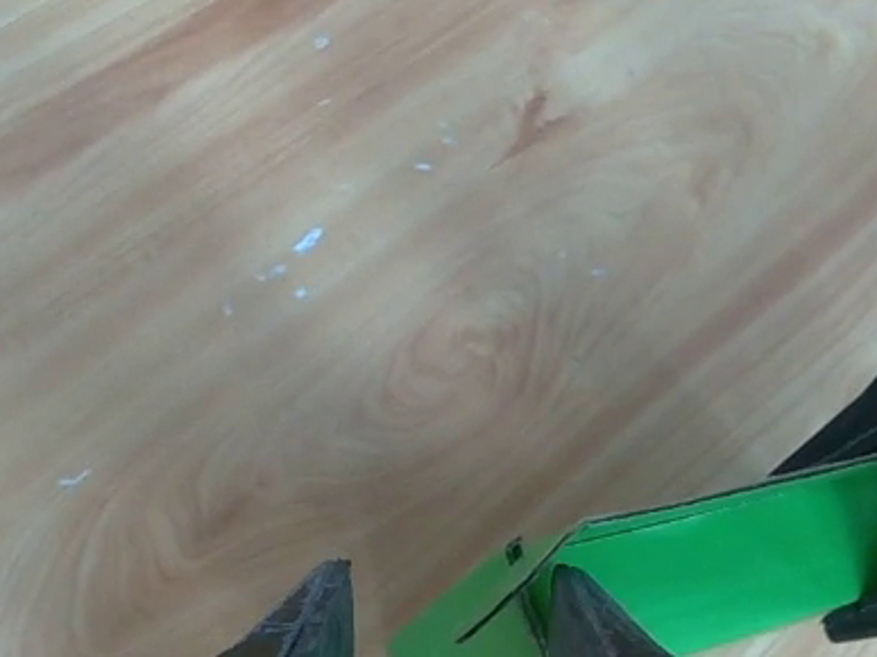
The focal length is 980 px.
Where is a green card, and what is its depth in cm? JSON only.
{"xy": [724, 565], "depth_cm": 16.5}
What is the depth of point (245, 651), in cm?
10.8
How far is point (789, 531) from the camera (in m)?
0.17
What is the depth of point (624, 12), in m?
0.28
